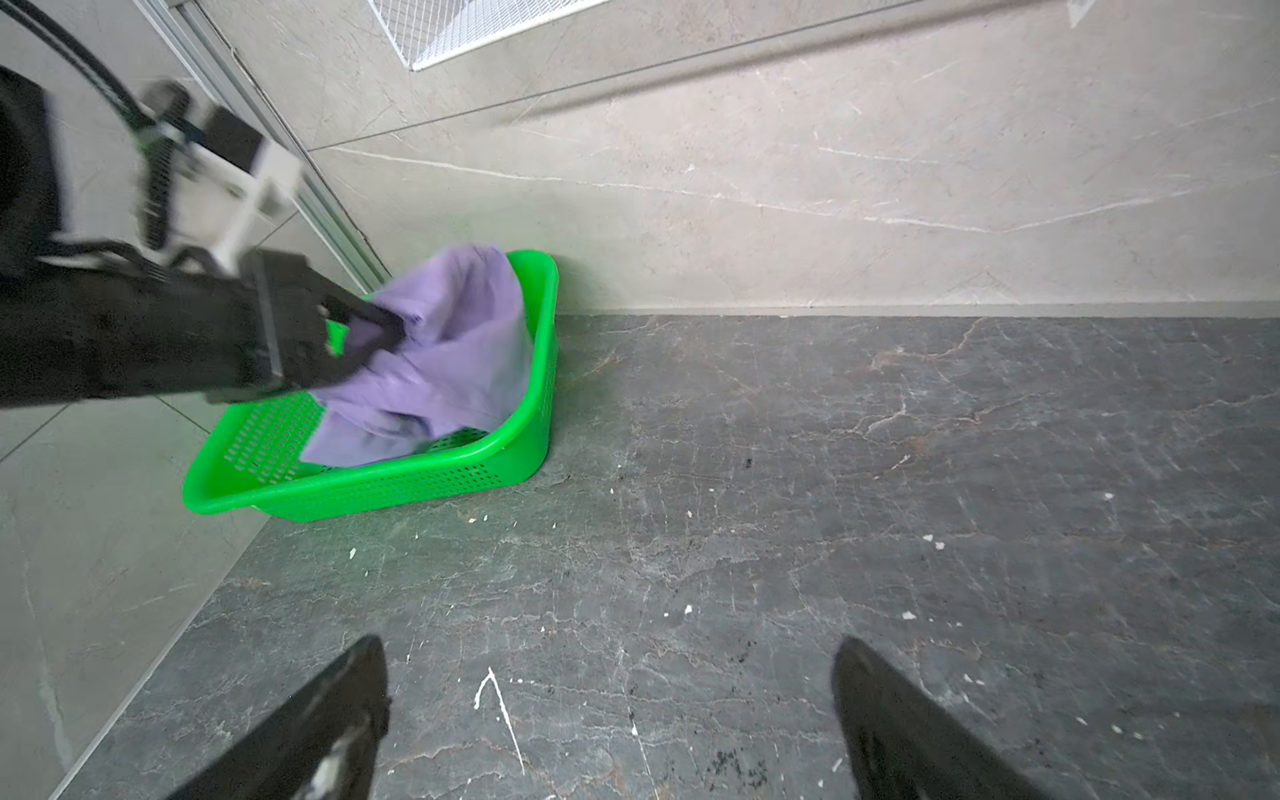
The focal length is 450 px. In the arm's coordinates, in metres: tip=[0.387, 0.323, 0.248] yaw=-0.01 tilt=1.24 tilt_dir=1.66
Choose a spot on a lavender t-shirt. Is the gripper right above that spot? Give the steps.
Lavender t-shirt: pixel (457, 347)
Spot straight below the gripper: (719, 779)
Error right in the picture ≈ -0.134 m
Error up in the picture ≈ 0.224 m
Picture right, in the arm's axes = (cos(yaw), sin(yaw)) = (cos(-0.01), sin(-0.01)) = (1.000, -0.010)
Picture up, in the arm's axes = (-sin(yaw), cos(yaw)) = (0.010, 1.000)
Move = error right · picture right + error up · picture up = -0.134 · (1.000, -0.010) + 0.224 · (0.010, 1.000) = (-0.132, 0.225) m
Target = tip + move = (0.387, 0.323) + (-0.132, 0.225) = (0.255, 0.548) m
Distance to move = √((-0.132)² + 0.225²) = 0.261 m
Lined up (within 0.02 m)? 0.261 ≥ 0.02, so no
